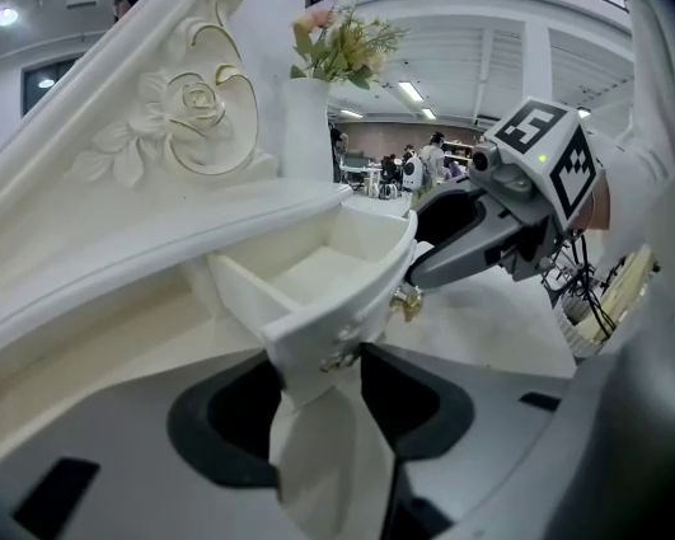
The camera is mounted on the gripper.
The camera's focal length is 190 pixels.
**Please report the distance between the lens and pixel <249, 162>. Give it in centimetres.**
21.1 centimeters, roughly.

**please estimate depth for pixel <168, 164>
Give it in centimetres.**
The depth is 13.3 centimeters.

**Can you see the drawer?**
yes

